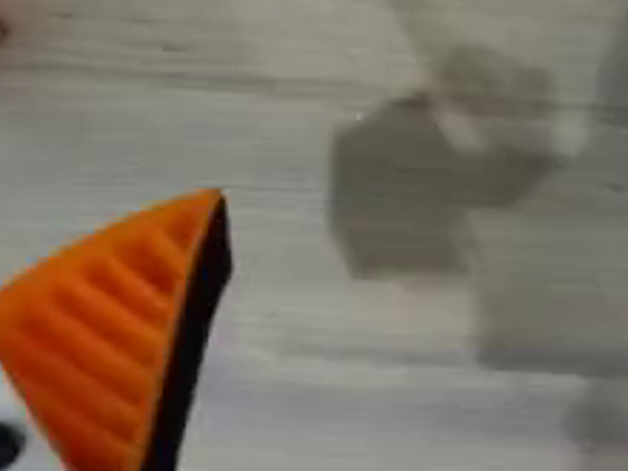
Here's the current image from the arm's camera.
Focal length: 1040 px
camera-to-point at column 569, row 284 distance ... 0.36 metres
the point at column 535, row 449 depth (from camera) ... 0.37 metres
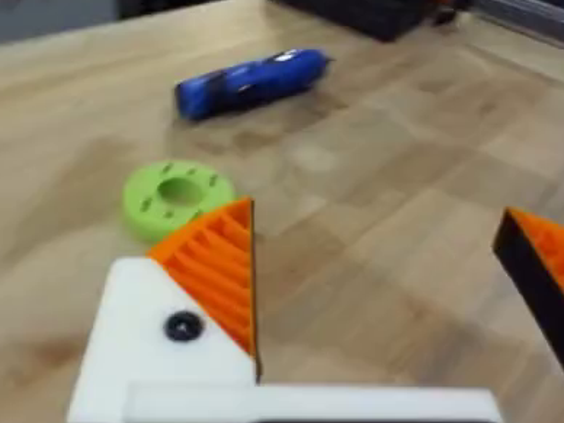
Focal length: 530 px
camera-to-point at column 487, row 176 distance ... 0.56 metres
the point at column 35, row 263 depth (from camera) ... 0.36 metres
